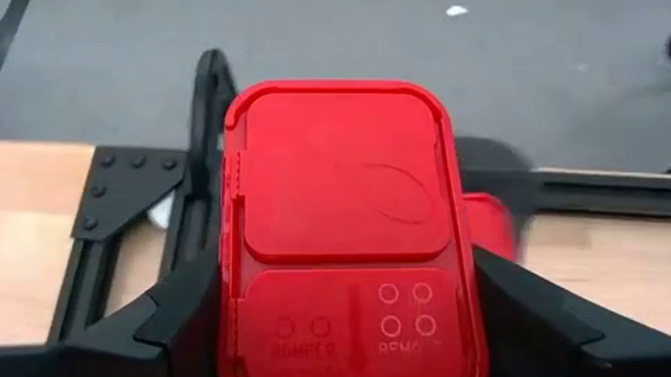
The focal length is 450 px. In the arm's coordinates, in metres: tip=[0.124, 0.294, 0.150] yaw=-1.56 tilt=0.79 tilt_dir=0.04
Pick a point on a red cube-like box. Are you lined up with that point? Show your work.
Red cube-like box: at (346, 234)
Spot straight below the gripper: (334, 261)
Error right in the image ≈ 0.002 m
Error up in the image ≈ -0.003 m
Image right, in the arm's axes = (cos(yaw), sin(yaw)) = (cos(-1.56), sin(-1.56)) = (0.011, -1.000)
Image up, in the arm's axes = (-sin(yaw), cos(yaw)) = (1.000, 0.011)
Move = error right · image right + error up · image up = 0.002 · (0.011, -1.000) + (-0.003) · (1.000, 0.011) = (-0.003, -0.002) m
Goal = tip + move = (0.124, 0.294) + (-0.003, -0.002) = (0.121, 0.292) m
Length of the move = √((-0.003)² + (-0.002)²) = 0.004 m
Lined up (within 0.02 m)? 0.004 < 0.02, so yes
